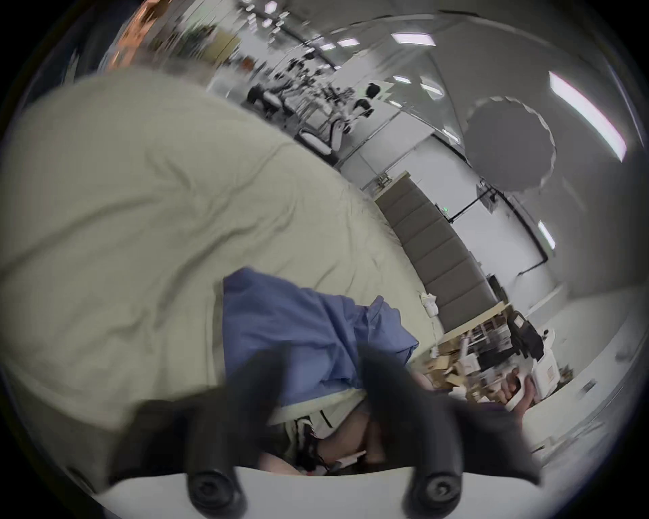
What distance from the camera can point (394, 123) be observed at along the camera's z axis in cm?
277.9

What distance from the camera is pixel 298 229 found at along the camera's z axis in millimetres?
408

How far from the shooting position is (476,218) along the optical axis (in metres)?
5.75

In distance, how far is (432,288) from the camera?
101.9 cm

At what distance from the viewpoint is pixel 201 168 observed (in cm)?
28.7

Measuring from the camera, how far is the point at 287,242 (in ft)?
1.16

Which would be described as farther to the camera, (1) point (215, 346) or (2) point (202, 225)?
(2) point (202, 225)

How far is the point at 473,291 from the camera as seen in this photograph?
0.85m

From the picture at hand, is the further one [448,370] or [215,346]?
[448,370]

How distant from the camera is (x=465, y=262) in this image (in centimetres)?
91.7

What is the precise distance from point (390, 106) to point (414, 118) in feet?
2.69

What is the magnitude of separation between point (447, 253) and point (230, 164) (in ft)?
3.79

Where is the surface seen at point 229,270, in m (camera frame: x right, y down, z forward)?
(-0.122, 0.012, 0.226)

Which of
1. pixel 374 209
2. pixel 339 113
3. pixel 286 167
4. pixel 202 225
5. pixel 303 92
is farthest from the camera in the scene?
pixel 303 92

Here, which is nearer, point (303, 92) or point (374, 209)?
point (374, 209)

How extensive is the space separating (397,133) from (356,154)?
915mm

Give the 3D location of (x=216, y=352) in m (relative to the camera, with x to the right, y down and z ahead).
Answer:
(-0.106, 0.091, 0.156)

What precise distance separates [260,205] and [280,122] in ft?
13.12

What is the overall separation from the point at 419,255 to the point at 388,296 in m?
0.71

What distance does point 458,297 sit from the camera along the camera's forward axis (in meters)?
0.90

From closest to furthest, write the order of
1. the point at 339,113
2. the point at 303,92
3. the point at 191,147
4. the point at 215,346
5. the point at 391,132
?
the point at 215,346, the point at 191,147, the point at 339,113, the point at 391,132, the point at 303,92

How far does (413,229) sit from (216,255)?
4.057 ft

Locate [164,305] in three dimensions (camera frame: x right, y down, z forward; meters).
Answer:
(-0.156, 0.044, 0.142)
